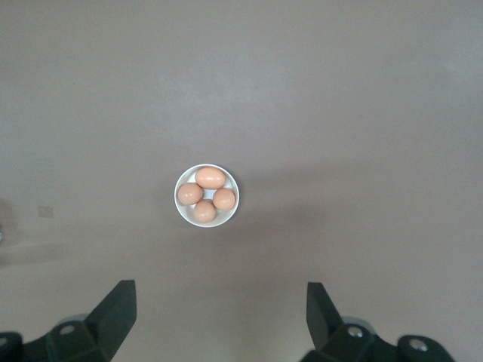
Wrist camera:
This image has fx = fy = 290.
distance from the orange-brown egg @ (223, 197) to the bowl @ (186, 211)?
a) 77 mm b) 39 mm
a
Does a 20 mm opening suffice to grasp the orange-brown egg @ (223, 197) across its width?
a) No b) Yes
a
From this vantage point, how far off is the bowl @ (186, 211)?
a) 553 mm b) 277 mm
a
